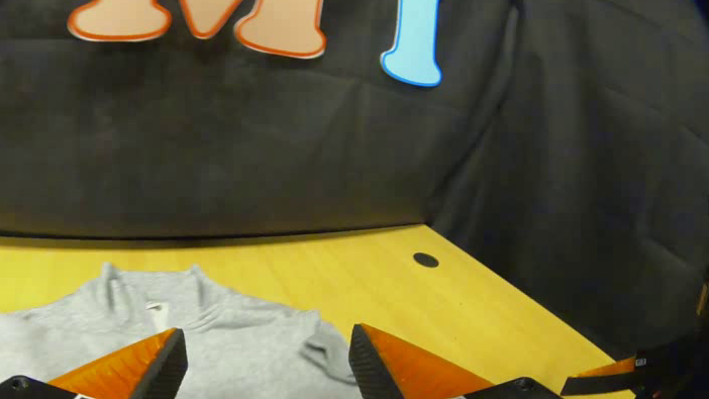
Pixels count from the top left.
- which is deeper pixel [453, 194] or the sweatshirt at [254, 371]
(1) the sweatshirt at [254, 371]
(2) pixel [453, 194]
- 2
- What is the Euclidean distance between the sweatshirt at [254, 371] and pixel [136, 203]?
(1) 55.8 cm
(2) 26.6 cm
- 2
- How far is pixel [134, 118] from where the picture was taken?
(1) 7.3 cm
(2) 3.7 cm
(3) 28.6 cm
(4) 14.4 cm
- 3
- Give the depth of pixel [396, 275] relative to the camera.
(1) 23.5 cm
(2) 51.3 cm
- 2
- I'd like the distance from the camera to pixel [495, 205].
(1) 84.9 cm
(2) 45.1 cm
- 1
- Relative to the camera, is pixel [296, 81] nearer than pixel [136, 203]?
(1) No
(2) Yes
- 1
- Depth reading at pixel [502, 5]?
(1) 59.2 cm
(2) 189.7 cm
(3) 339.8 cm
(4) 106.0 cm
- 1
